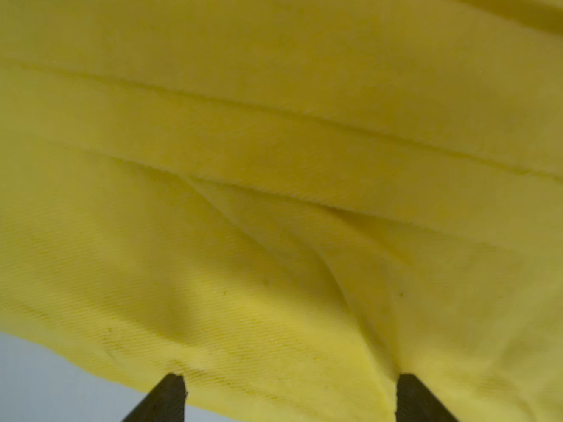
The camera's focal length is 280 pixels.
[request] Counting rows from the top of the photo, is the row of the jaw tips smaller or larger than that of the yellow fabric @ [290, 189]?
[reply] larger
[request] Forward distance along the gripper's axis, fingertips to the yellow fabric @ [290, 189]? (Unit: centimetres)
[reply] 2.5 centimetres
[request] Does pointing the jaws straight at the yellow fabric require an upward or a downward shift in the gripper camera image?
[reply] up
